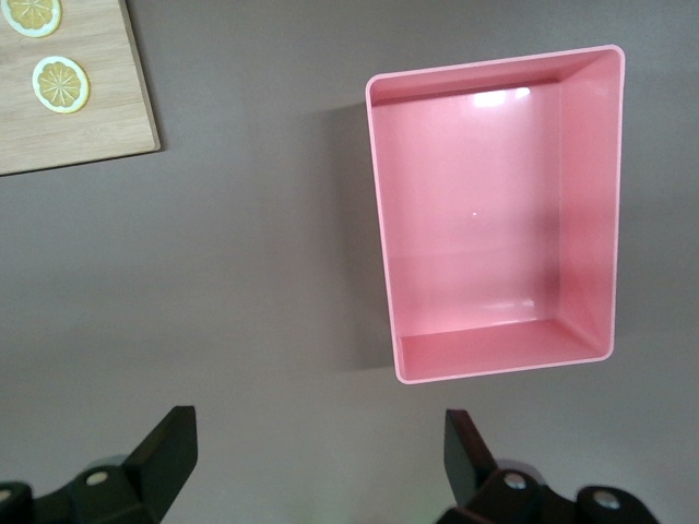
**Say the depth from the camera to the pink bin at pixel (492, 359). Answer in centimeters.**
49.2 cm

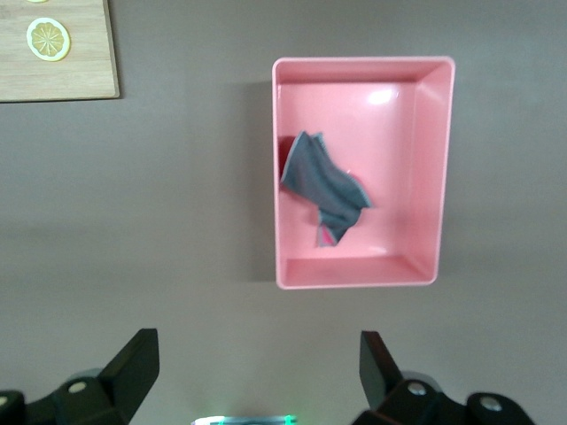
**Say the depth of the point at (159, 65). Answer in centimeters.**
53.2 cm

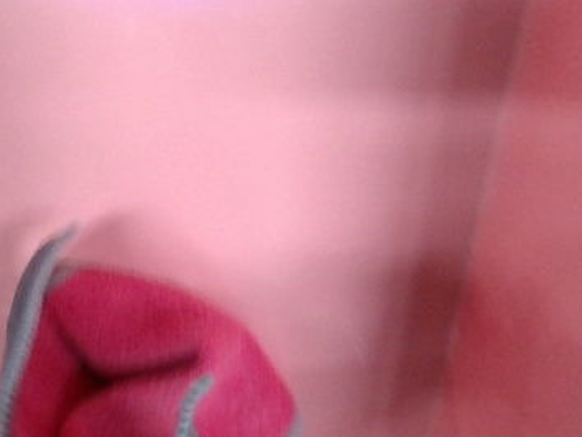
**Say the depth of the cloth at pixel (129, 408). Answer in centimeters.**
18.2 cm

